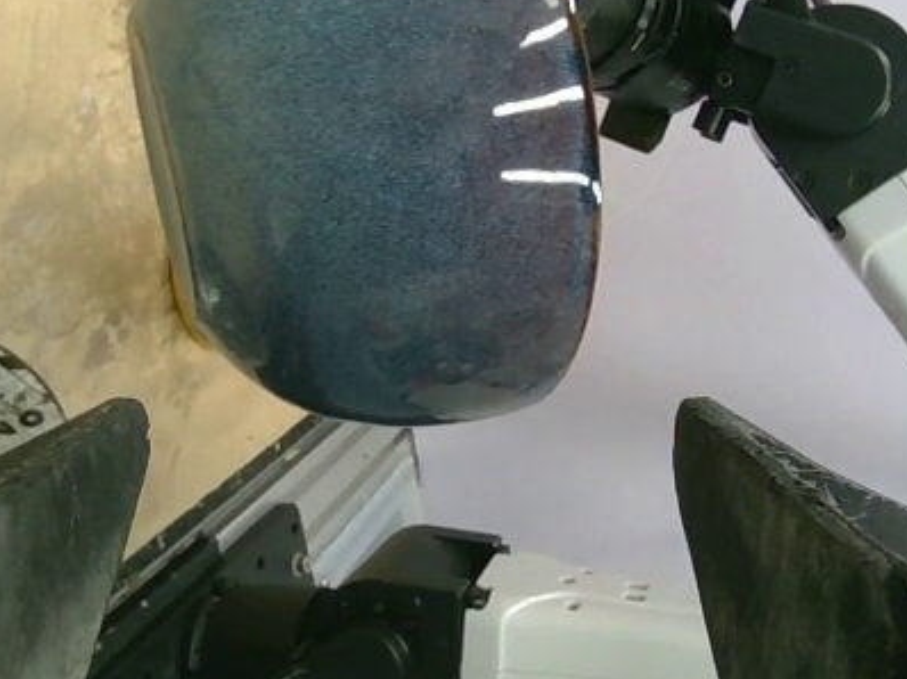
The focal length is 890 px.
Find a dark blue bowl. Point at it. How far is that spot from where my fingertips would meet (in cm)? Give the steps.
Where the fingertips would meet: at (409, 417), depth ≈ 14.8 cm
Dark blue bowl: at (363, 71), depth ≈ 14.3 cm
Forward = object depth − fingertip depth = 14.3 − 14.8 = -0.5 cm
Right of the fingertips ≈ -0.7 cm
Down from the fingertips ≈ -5.6 cm
Distance = √(forward² + right² + down²) = √((-0.5)² + (-0.7)² + (-5.6)²) = 5.7 cm
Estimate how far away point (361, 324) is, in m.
0.156
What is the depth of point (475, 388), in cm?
16.7
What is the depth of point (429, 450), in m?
0.714
